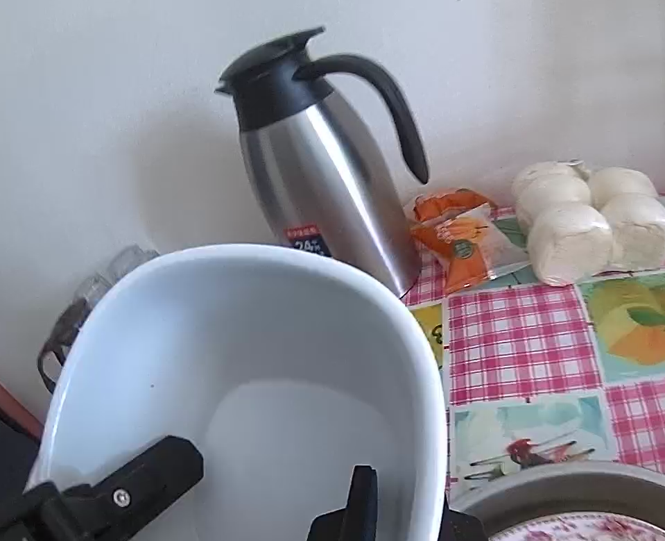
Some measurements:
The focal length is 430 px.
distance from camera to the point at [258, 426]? Around 5.6 inches.
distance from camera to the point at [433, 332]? Around 14.9 inches.
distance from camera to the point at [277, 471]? Around 5.4 inches.
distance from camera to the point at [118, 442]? Around 4.7 inches.
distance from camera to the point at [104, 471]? Around 4.4 inches.
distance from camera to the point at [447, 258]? Around 15.7 inches.
